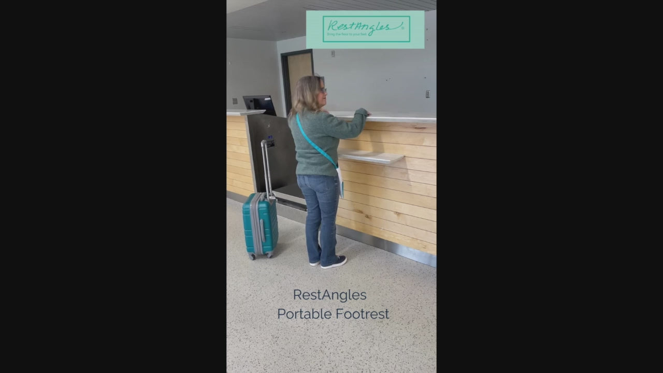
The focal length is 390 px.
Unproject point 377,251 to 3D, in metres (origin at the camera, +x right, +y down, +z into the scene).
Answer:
(0.34, 0.48, 2.85)

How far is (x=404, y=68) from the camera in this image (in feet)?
18.7

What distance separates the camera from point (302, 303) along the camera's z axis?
7.46ft

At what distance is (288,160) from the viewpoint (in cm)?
354

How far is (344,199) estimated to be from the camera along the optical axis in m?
2.99

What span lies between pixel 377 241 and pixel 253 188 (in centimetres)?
154

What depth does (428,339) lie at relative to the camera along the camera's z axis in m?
1.82

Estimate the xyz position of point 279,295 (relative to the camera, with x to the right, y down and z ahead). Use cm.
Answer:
(-31, 64, 227)

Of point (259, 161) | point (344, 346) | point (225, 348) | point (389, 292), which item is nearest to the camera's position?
point (225, 348)

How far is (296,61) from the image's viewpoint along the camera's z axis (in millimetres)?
7730

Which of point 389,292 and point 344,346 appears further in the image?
point 389,292

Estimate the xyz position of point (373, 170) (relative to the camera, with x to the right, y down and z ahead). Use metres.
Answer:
(0.30, -0.11, 2.71)

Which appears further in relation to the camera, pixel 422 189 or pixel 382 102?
pixel 382 102

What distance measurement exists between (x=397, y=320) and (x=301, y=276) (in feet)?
2.52

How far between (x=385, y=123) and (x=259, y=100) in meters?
2.14

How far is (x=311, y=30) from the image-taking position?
135 cm

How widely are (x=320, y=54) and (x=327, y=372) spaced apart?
5.84 m

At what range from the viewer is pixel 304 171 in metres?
2.40

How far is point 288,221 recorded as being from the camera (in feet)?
11.6

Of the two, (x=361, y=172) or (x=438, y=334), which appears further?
(x=361, y=172)

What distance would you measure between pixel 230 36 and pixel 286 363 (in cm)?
681

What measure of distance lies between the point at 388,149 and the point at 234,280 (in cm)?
130

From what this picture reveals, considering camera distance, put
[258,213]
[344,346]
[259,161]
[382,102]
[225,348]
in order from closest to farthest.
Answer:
1. [225,348]
2. [344,346]
3. [258,213]
4. [259,161]
5. [382,102]
